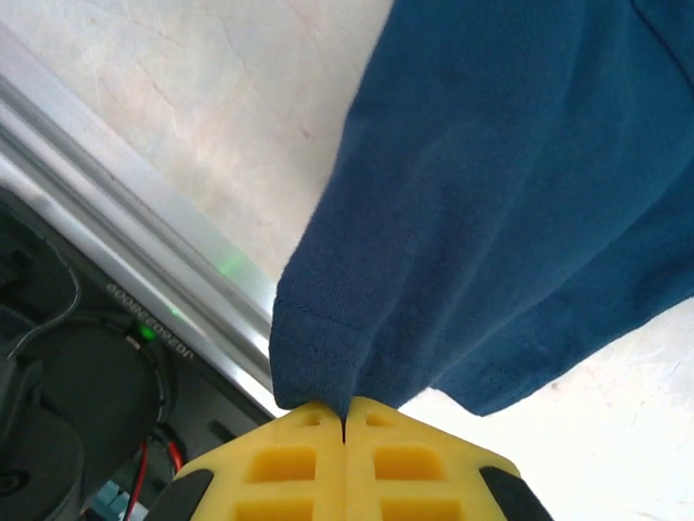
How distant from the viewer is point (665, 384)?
18.5 centimetres

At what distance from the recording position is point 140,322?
0.18m

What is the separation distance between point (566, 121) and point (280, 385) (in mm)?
134

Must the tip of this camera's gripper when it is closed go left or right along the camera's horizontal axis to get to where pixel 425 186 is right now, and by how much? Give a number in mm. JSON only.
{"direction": "right", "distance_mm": 28}

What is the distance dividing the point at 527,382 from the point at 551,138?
98 mm

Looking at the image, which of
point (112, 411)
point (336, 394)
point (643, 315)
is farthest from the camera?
point (643, 315)

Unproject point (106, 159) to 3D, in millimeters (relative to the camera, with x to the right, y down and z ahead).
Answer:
(-104, -46, 187)

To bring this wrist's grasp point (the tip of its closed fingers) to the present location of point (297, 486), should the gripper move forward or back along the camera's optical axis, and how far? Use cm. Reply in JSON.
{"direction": "back", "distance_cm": 3.3}

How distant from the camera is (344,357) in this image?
0.10 m

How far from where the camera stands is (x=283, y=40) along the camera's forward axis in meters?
0.17

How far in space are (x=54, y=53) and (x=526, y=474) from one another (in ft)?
0.90

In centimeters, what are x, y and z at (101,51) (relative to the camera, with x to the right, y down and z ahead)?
(-9.8, -8.6, 17.2)

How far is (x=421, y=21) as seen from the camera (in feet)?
0.51

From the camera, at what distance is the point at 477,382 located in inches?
7.06

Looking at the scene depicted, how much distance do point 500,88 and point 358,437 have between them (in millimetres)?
128

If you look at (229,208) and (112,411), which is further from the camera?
(229,208)

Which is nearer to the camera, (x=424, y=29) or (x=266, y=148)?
(x=424, y=29)

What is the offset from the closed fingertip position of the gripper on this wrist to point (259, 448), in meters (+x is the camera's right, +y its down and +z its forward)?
(-0.014, -0.004, -0.023)

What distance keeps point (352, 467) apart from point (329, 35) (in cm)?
16.0

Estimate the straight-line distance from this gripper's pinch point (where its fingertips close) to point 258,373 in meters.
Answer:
0.11

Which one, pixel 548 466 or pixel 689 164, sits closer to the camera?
pixel 689 164

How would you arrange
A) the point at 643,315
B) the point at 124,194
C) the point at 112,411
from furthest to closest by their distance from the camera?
the point at 124,194 → the point at 643,315 → the point at 112,411

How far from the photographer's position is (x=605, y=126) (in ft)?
0.49

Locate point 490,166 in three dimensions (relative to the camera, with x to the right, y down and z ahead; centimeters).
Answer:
(5.1, -3.2, 14.5)

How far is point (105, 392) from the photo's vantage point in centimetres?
14.6

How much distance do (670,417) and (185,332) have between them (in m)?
0.22

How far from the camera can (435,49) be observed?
153mm
